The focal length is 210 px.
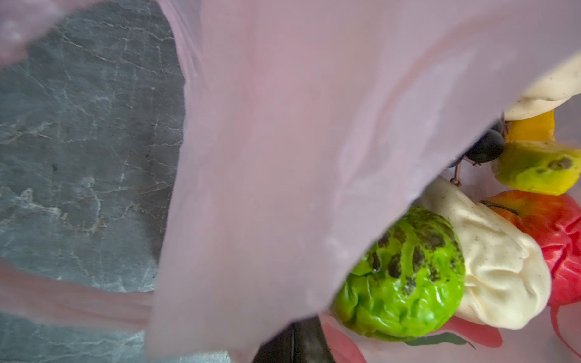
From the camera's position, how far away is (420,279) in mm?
95

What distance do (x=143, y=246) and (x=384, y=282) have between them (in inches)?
4.93

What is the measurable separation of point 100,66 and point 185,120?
0.049 m

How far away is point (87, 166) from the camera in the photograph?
113 millimetres

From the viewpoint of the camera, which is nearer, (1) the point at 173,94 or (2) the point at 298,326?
(2) the point at 298,326

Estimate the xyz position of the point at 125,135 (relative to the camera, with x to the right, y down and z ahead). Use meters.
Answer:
(-0.090, -0.024, 0.117)

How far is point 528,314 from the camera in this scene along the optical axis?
113 mm

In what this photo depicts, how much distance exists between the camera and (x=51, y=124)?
0.109m

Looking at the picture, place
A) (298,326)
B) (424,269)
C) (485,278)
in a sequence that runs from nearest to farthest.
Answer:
1. (298,326)
2. (424,269)
3. (485,278)

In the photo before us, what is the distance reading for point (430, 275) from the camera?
0.096 meters

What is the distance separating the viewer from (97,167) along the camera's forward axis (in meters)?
0.114

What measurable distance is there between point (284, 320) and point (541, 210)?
16.7 centimetres

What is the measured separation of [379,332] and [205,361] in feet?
0.321

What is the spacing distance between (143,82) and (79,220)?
0.249ft

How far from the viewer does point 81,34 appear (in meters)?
0.112

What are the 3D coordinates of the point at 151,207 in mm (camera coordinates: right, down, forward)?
(-77, 13, 120)

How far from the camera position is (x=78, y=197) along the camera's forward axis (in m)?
0.112

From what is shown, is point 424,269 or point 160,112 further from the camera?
point 160,112

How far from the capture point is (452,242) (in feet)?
0.338

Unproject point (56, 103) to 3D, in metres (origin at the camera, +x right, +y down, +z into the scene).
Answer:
(-0.120, -0.038, 0.110)

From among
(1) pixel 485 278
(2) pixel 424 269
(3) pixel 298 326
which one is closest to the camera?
(3) pixel 298 326

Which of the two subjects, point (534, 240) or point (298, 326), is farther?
point (534, 240)

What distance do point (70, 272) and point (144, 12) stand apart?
0.136m
